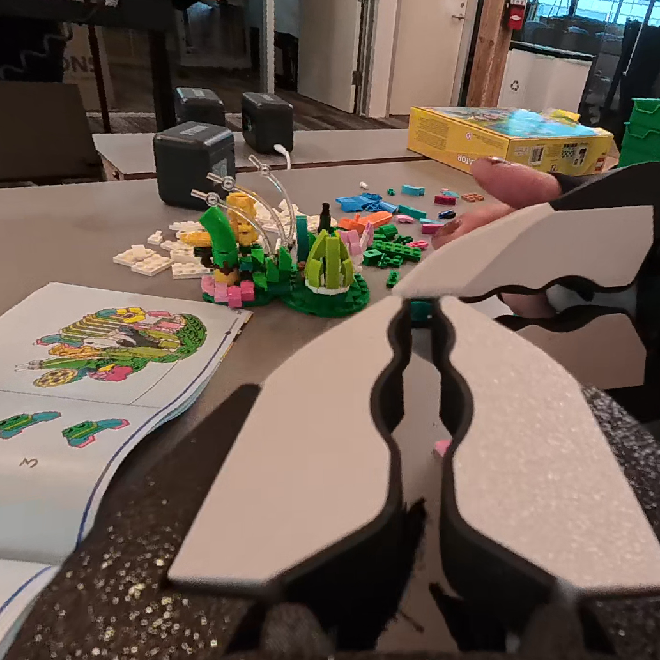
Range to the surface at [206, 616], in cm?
The camera is 6.2 centimetres from the surface at [206, 616].
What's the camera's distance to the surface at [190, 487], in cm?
7.9 centimetres or so.
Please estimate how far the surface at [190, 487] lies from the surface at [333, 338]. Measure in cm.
Looks like 4.3 centimetres.
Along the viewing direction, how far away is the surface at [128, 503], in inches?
The camera is 3.1 inches from the surface at [128, 503].
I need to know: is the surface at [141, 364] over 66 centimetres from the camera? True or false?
false
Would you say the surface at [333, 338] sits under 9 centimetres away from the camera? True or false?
false
